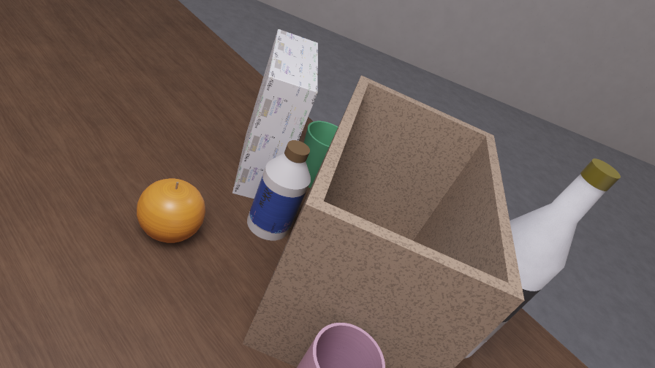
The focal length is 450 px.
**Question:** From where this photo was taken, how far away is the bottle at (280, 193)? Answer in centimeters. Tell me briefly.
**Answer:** Approximately 57.7 cm.

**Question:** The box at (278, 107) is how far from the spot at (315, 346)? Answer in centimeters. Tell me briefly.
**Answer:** 30.9 cm

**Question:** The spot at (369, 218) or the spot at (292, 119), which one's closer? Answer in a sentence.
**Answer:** Pretty sure it's the spot at (292, 119).

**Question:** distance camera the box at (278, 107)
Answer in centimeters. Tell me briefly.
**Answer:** 58.5 cm.

